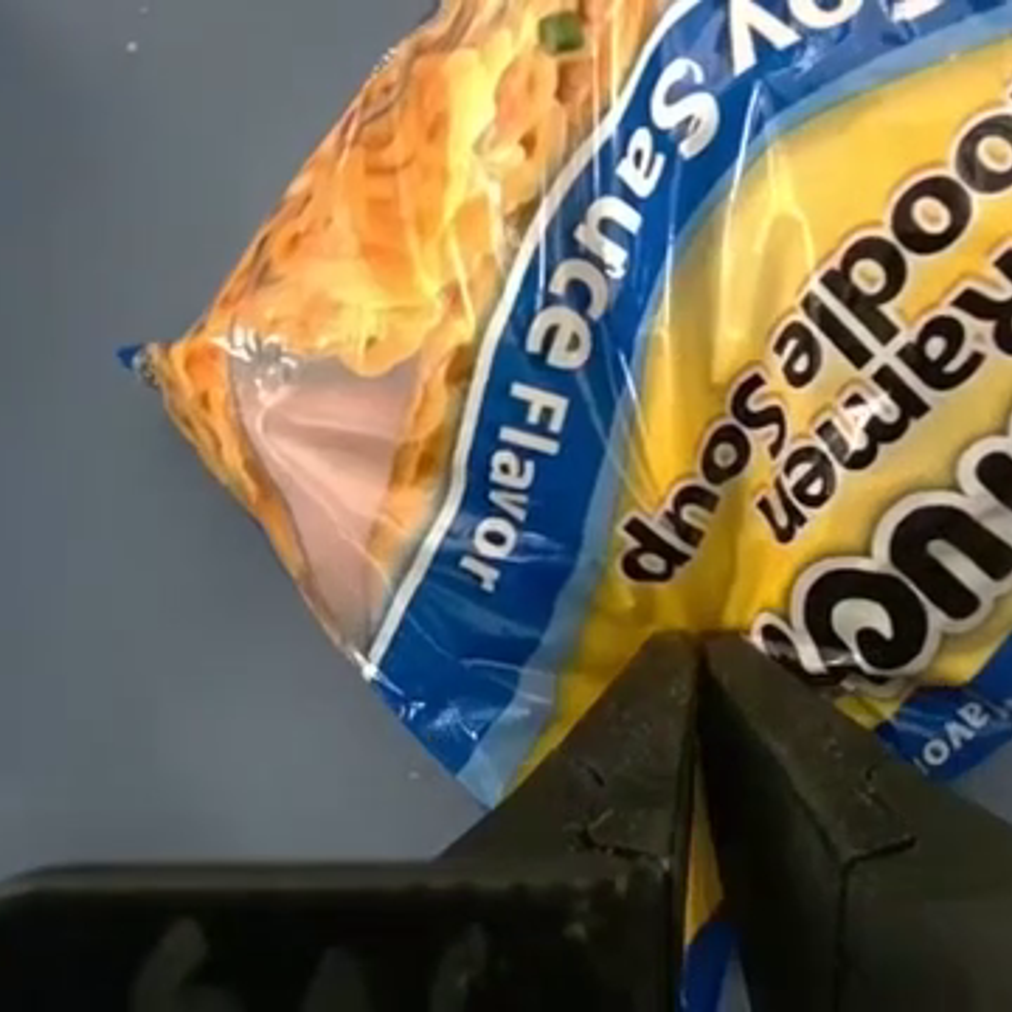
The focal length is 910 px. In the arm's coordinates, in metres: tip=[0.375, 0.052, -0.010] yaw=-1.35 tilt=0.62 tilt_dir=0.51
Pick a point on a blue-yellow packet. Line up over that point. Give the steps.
Blue-yellow packet: pixel (785, 321)
Spot straight below the gripper: (699, 674)
Gap right in the picture ≈ 0.012 m
Gap up in the picture ≈ 0.032 m
Picture right, in the arm's axes = (cos(yaw), sin(yaw)) = (cos(-1.35), sin(-1.35)) = (0.219, -0.976)
Picture up, in the arm's axes = (-sin(yaw), cos(yaw)) = (0.976, 0.219)
Move = gap right * picture right + gap up * picture up = 0.012 * (0.219, -0.976) + 0.032 * (0.976, 0.219) = (0.034, -0.005) m
Target = tip + move = (0.375, 0.052) + (0.034, -0.005) = (0.409, 0.047) m
Distance to move = sqrt(0.034^2 + (-0.005)^2) = 0.034 m
Lined up to begin with (within 0.02 m)? 0.034 >= 0.02, so no
